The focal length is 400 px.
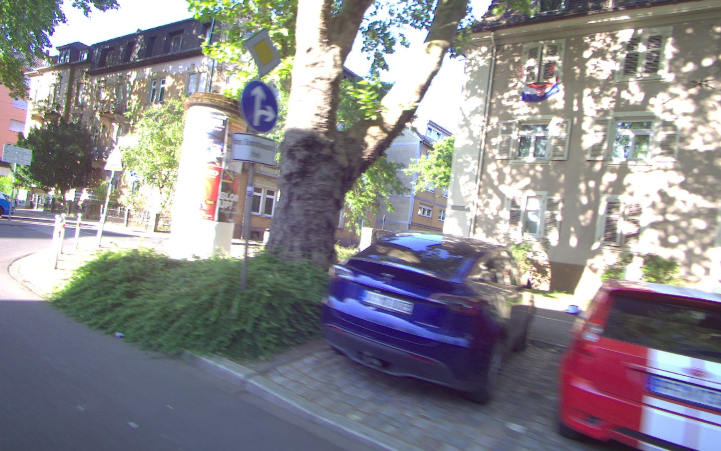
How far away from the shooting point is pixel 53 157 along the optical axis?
29325 millimetres

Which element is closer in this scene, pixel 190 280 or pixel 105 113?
pixel 190 280

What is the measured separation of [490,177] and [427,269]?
1383 cm

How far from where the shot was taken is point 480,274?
3.92 meters

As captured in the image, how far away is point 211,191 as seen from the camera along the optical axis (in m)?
9.21

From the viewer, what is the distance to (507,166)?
53.1 ft

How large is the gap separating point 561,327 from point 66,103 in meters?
43.9

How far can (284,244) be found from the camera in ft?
20.6

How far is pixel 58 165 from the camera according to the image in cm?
2944

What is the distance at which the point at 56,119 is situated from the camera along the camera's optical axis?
3676 cm

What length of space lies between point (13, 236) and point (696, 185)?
22.5 meters

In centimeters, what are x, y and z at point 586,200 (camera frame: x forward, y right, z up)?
(1463, 836, 88)

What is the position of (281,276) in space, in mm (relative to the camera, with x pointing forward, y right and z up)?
(5500, -1097, -688)

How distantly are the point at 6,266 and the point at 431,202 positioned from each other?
132ft

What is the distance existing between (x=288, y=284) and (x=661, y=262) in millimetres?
10841

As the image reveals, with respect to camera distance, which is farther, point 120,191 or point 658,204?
point 120,191

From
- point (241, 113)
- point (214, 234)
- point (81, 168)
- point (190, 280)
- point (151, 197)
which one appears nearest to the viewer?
point (241, 113)

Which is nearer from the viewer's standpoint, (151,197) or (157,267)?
(157,267)

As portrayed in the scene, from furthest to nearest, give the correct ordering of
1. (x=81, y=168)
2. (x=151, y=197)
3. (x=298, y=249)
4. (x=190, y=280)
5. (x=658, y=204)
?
(x=81, y=168)
(x=151, y=197)
(x=658, y=204)
(x=298, y=249)
(x=190, y=280)

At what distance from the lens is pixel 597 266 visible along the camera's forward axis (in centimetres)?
1426

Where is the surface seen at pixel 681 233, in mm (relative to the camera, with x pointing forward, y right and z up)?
(13127, 10699, -266)

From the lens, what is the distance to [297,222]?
6.30m

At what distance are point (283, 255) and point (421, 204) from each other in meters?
38.2
